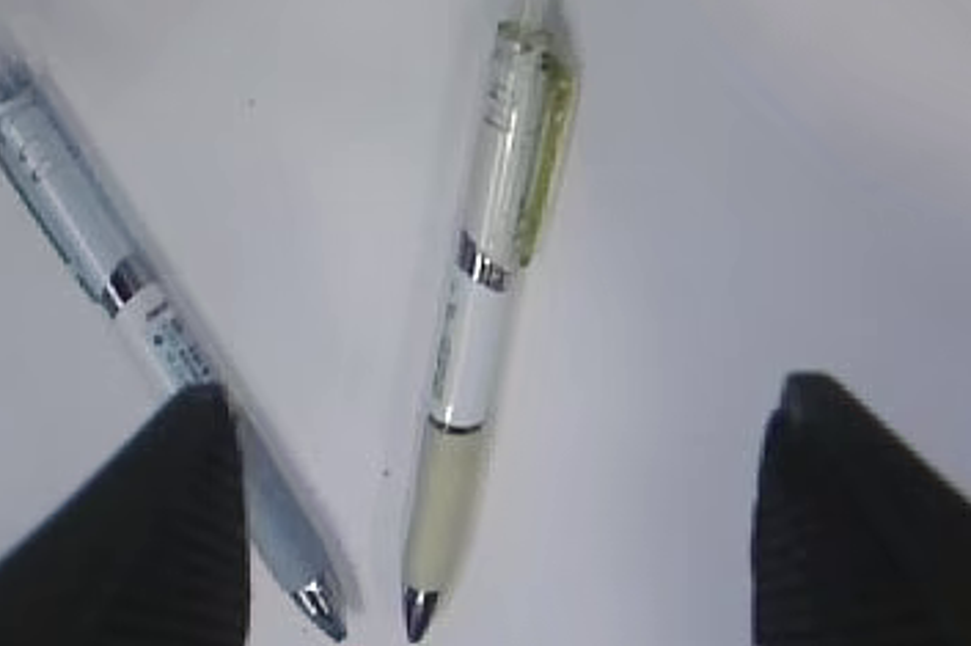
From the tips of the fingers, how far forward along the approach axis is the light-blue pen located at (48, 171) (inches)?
6.0
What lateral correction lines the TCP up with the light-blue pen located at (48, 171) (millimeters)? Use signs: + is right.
-88
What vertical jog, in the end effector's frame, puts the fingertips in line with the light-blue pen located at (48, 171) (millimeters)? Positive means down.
48
